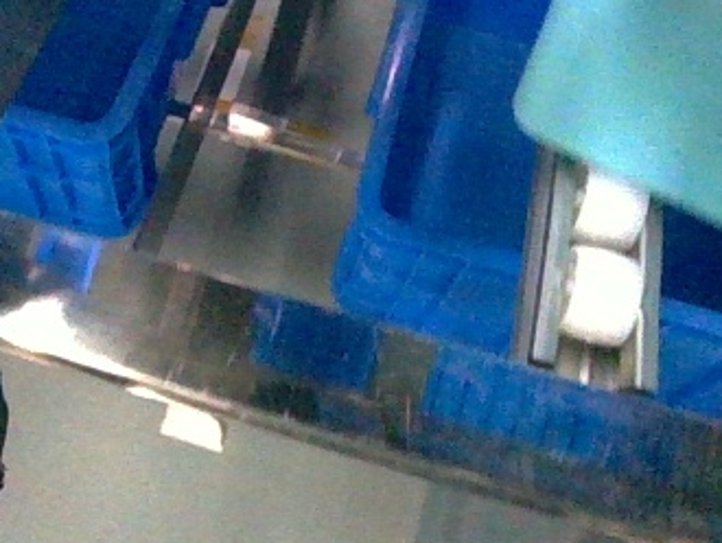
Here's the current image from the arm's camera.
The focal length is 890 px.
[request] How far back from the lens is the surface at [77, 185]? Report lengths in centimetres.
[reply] 60.5 cm
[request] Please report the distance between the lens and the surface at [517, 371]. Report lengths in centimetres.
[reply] 27.9 cm
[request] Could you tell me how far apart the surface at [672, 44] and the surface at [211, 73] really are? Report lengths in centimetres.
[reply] 55.7 cm
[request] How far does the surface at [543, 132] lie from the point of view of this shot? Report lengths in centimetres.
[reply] 28.2 cm
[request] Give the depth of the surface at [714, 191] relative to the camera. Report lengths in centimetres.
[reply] 27.3 cm
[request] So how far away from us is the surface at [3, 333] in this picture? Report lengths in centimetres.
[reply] 26.0 cm
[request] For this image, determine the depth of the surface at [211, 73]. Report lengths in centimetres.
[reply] 73.7 cm
